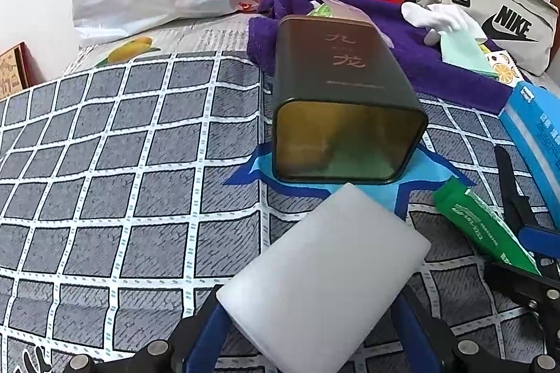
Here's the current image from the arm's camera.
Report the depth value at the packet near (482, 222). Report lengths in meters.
0.150 meters.
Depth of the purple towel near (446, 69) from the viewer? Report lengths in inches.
8.8 inches.
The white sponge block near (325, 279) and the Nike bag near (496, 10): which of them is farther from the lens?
The Nike bag.
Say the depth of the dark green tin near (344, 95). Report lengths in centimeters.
12.9 centimeters.
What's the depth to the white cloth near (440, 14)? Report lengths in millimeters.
255 millimeters.
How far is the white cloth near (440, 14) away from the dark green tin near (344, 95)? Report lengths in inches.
10.2 inches.
